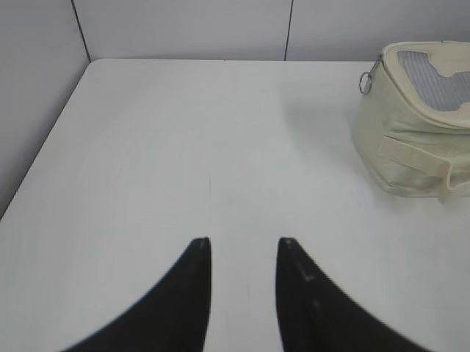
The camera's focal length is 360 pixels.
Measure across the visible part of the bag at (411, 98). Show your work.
Physical size ≈ 18.8 cm
Endpoints: (411, 42), (411, 196)
Size in pixels = 196 - 42 = 154 px
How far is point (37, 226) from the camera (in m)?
0.426
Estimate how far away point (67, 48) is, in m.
0.621
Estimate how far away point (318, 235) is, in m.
0.424
